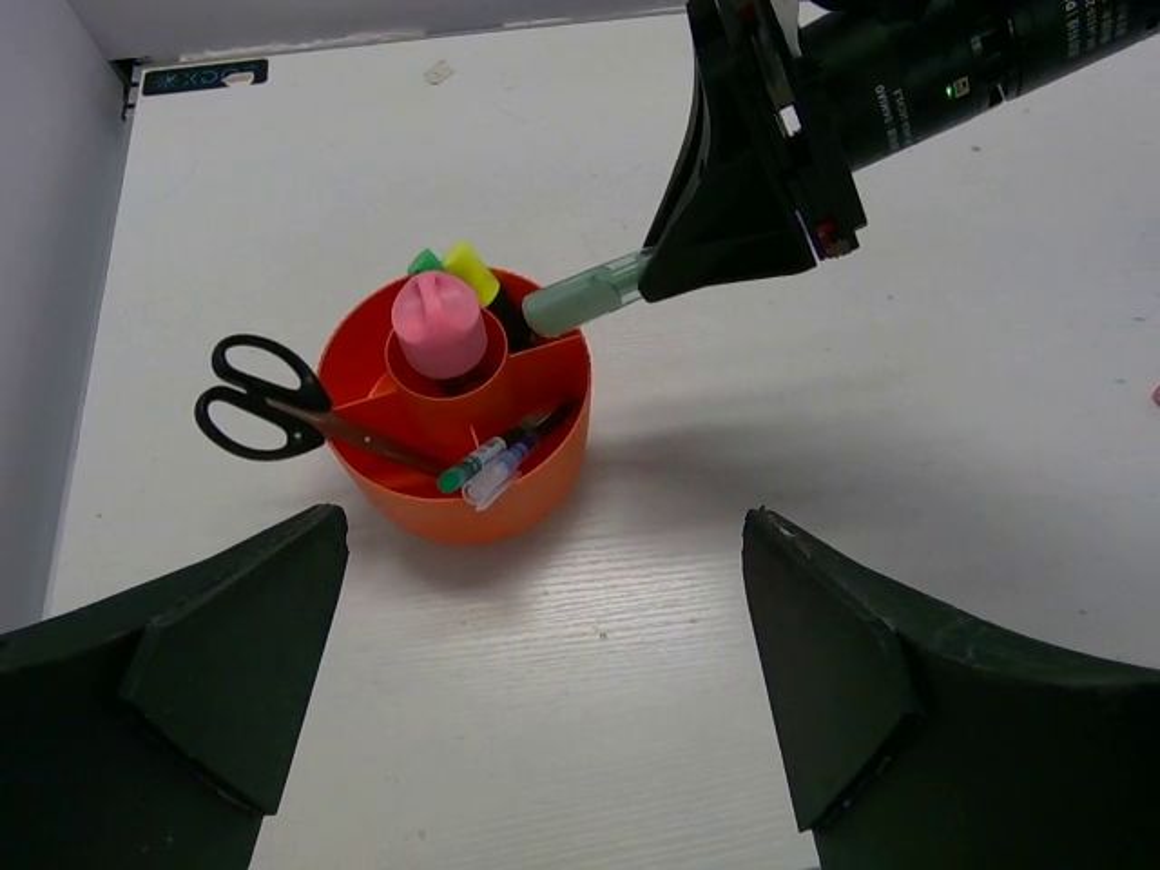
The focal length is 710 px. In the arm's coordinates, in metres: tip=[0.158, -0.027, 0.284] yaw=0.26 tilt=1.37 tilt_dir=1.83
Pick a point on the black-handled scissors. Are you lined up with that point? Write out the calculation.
Black-handled scissors: pixel (299, 412)
Going straight down, the gripper lands at: (545, 703)
Offset right in the image ≈ -0.125 m
Offset up in the image ≈ 0.122 m
Image right, in the arm's axes = (cos(yaw), sin(yaw)) = (cos(0.26), sin(0.26)) = (0.966, 0.257)
Image up, in the arm's axes = (-sin(yaw), cos(yaw)) = (-0.257, 0.966)
Move = offset right × image right + offset up × image up = -0.125 × (0.966, 0.257) + 0.122 × (-0.257, 0.966) = (-0.152, 0.086) m
Goal = tip + move = (0.158, -0.027) + (-0.152, 0.086) = (0.006, 0.059) m
Distance to move = √((-0.152)² + 0.086²) = 0.175 m
Lined up (within 0.02 m)? 0.175 ≥ 0.02, so no
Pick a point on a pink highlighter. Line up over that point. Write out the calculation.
Pink highlighter: pixel (437, 316)
Going straight down, the gripper lands at: (545, 703)
Offset right in the image ≈ -0.051 m
Offset up in the image ≈ 0.146 m
Image right, in the arm's axes = (cos(yaw), sin(yaw)) = (cos(0.26), sin(0.26)) = (0.966, 0.257)
Image up, in the arm's axes = (-sin(yaw), cos(yaw)) = (-0.257, 0.966)
Move = offset right × image right + offset up × image up = -0.051 × (0.966, 0.257) + 0.146 × (-0.257, 0.966) = (-0.087, 0.128) m
Goal = tip + move = (0.158, -0.027) + (-0.087, 0.128) = (0.071, 0.101) m
Distance to move = √((-0.087)² + 0.128²) = 0.155 m
Already lined up (within 0.02 m)? 0.155 ≥ 0.02, so no
